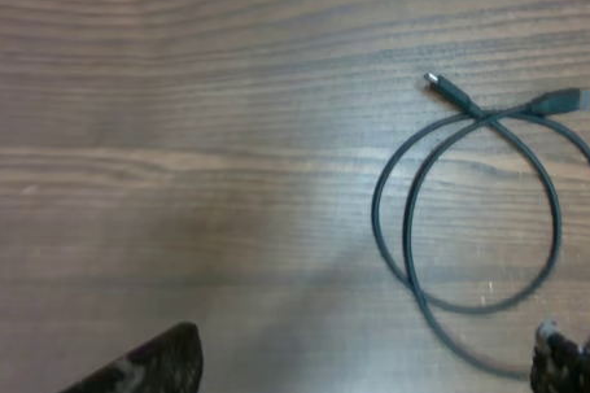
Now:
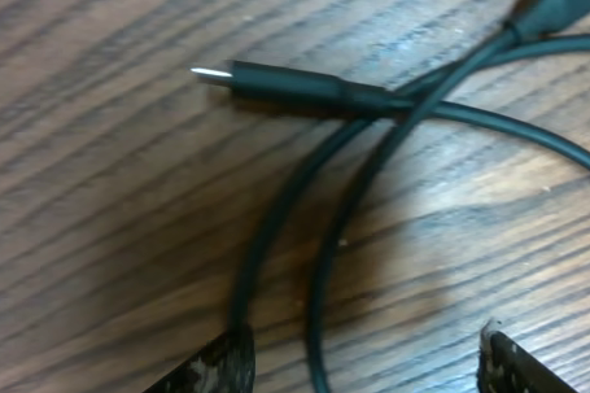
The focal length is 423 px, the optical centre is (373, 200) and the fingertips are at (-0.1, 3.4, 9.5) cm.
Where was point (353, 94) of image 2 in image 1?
[470, 105]
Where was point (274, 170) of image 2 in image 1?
[426, 120]
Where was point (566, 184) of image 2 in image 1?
[527, 173]
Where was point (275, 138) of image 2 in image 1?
[432, 109]
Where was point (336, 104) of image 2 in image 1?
[461, 105]
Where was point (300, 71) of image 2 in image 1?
[459, 89]
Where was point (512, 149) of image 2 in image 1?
[512, 151]
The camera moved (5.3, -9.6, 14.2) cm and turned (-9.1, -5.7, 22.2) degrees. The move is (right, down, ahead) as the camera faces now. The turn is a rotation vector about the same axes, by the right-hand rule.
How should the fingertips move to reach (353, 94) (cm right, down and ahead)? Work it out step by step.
Match in image 1: (470, 105)
Lens distortion: small
Corrected for the turn = (470, 105) rotated by (9.1, 5.7, -22.2) degrees = (461, -12)
Parallax in x = 461 − 353 = 108 px
Pixels from centre = 461 − 373 = 88 px
Depth = (focal length × move right − pixels from centre × move ahead) / parallax = (423 × 5.3 − 88 × 14.2) / 108 = (2241.9 − 1249.6) / 108 = 992.3 / 108 = 9.2 cm
Right of the camera = (x − centre x) × depth / focal length = (353 − 373) × 9.2 / 423 = -0.4 cm
Down from the camera = (y − centre y) × depth / focal length = (94 − 200) × 9.2 / 423 = -2.3 cm
Offset = (right, down, depth) − fingertips = (-0.4, -2.3, 9.2) − (-0.1, 3.4, 9.5) = (-0.3, -5.7, -0.3) cm
Between the fingers? no
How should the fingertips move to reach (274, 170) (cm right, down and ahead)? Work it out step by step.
Match in image 1: (426, 120)
Lens distortion: small
Corrected for the turn = (426, 120) rotated by (9.1, 5.7, -22.2) degrees = (422, 24)
Parallax in x = 422 − 274 = 148 px
Pixels from centre = 422 − 373 = 49 px
Depth = (focal length × move right − pixels from centre × move ahead) / parallax = (423 × 5.3 − 49 × 14.2) / 148 = (2241.9 − 695.8) / 148 = 1546.1 / 148 = 10.4 cm
Right of the camera = (x − centre x) × depth / focal length = (274 − 373) × 10.4 / 423 = -2.4 cm
Down from the camera = (y − centre y) × depth / focal length = (170 − 200) × 10.4 / 423 = -0.7 cm
Offset = (right, down, depth) − fingertips = (-2.4, -0.7, 10.4) − (-0.1, 3.4, 9.5) = (-2.3, -4.1, 0.9) cm
Between the fingers? no
